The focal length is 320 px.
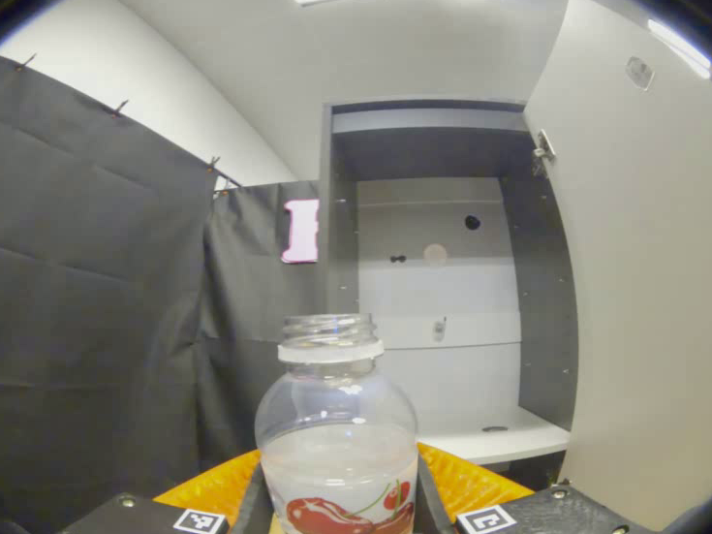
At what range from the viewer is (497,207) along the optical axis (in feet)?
1.706

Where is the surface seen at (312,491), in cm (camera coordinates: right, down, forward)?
(-1.4, 8.5, 7.7)

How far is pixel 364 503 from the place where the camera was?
0.254 feet

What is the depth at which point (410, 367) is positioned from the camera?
0.483 metres

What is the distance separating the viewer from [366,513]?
0.251ft

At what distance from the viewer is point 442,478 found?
0.094 metres

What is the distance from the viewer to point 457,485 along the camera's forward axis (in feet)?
0.282

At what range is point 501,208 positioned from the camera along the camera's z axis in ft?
1.702

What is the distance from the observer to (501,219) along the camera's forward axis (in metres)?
0.515

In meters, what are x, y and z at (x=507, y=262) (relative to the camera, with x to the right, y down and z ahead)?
(0.264, -0.013, 0.496)

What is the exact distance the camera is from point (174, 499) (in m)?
0.066
